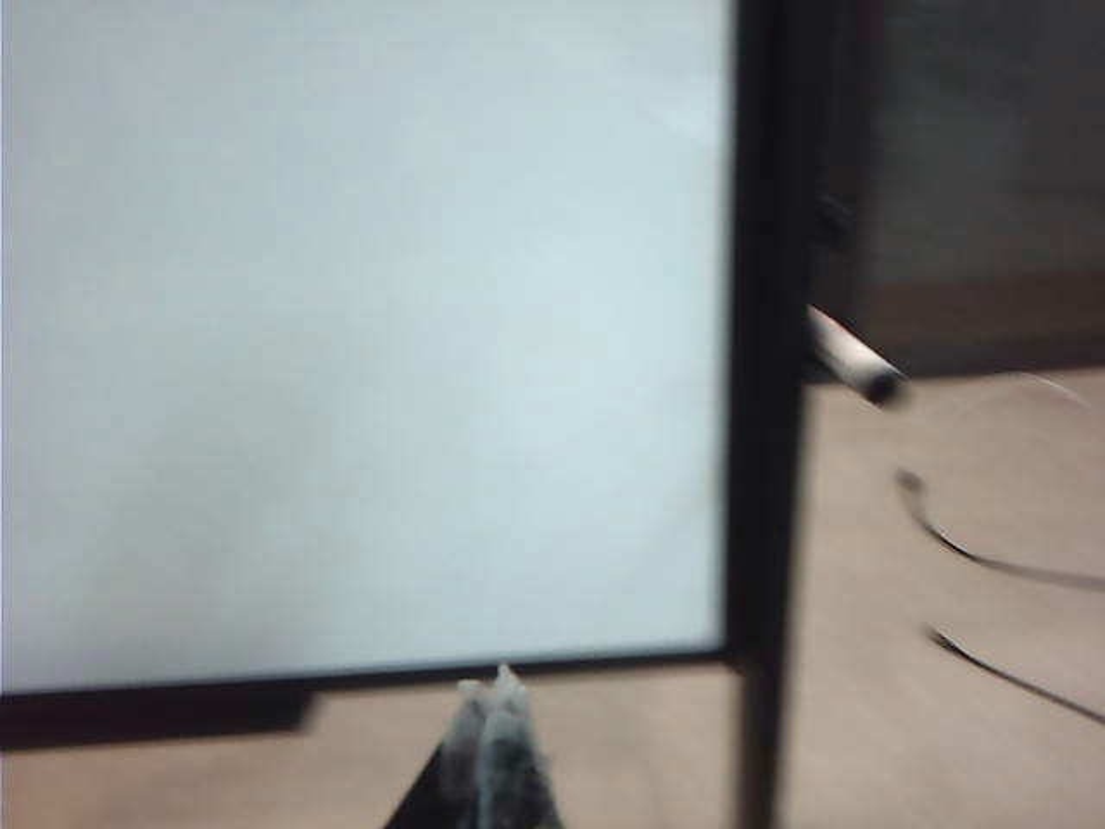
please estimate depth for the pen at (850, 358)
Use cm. 30.4
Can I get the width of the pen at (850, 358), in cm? 1.6
